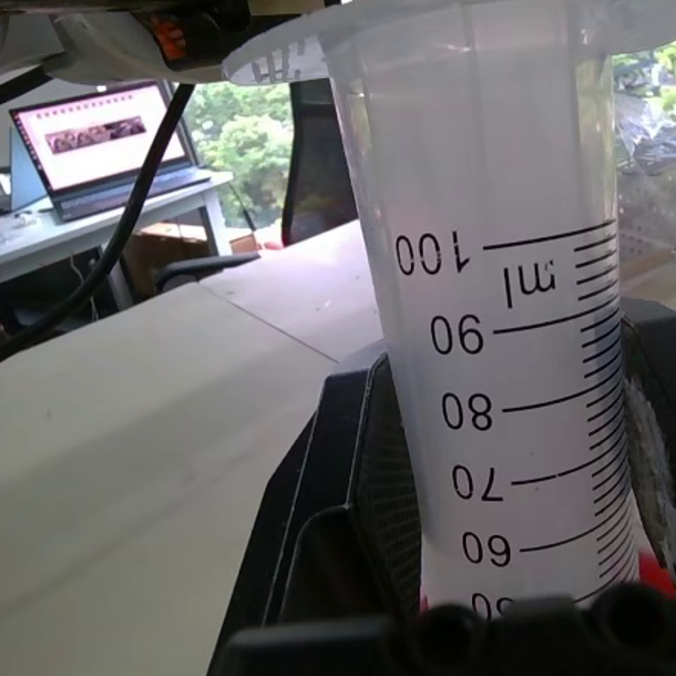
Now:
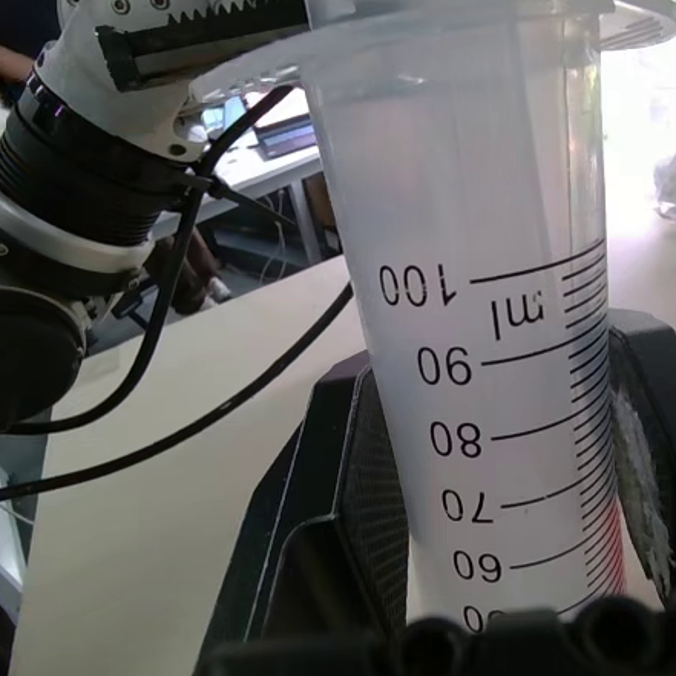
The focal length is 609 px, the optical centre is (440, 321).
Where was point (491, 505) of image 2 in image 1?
moved
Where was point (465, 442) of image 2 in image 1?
moved
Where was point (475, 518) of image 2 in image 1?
moved
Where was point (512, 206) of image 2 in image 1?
moved
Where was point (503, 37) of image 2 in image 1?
moved
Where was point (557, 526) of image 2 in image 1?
moved
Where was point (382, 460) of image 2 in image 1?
on the gripper
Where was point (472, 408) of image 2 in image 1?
moved
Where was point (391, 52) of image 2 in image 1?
moved
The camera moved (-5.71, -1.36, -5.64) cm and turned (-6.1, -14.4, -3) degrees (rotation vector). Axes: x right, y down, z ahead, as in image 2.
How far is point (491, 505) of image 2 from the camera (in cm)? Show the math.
Same point in image 1: it moved, so can't triangulate
Depth by eye: about 7.7 cm
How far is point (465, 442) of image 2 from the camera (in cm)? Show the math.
Same point in image 1: it moved, so can't triangulate
Depth by eye: about 7.4 cm
